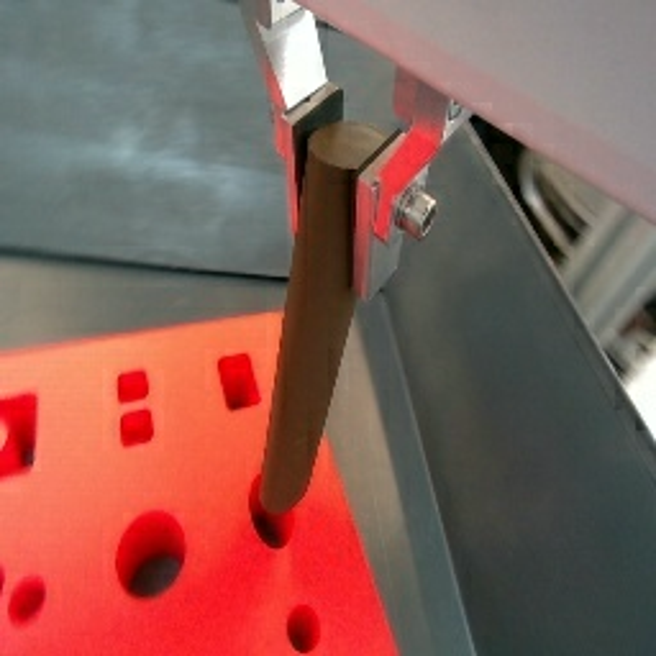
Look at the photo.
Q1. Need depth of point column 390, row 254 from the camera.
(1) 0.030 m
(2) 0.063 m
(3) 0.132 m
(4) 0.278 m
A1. (3) 0.132 m

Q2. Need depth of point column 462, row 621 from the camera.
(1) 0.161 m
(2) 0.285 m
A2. (2) 0.285 m

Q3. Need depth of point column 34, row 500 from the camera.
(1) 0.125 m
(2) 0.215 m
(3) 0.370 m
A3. (2) 0.215 m

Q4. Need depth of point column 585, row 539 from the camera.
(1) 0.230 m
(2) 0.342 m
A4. (1) 0.230 m

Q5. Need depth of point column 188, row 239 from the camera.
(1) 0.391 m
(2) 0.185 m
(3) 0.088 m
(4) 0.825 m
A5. (1) 0.391 m

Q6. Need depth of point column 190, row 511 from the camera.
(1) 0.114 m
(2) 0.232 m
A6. (2) 0.232 m

